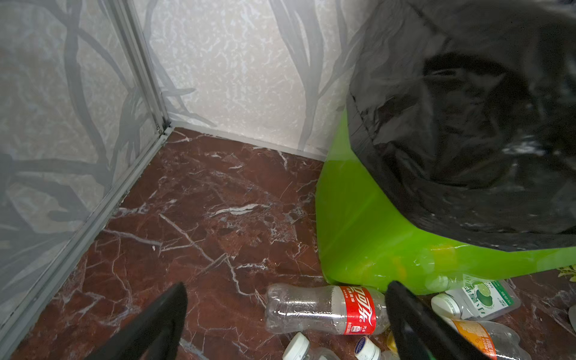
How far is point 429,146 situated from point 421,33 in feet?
0.275

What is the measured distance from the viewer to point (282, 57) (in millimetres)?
417

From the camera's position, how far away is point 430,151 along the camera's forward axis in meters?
0.140

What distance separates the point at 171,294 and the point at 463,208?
0.581 ft

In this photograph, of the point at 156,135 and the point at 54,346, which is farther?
the point at 156,135

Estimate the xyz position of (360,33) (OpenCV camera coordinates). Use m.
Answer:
(0.136, -0.251, 0.371)

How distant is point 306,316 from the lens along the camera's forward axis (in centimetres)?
29.5

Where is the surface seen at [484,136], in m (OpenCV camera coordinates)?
(0.108, -0.022, 0.111)

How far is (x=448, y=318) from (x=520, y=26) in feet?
1.319

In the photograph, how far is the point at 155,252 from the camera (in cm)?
35.1

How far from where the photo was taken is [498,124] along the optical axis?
0.343 ft

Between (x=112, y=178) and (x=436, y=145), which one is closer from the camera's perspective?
(x=436, y=145)

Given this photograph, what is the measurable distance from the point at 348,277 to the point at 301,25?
42.1 cm

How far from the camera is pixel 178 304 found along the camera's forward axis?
0.088 metres

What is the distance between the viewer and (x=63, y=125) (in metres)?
0.334

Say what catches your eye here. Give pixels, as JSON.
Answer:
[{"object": "clear red-label bottle", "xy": [324, 308]}]

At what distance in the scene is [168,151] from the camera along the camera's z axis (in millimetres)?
481
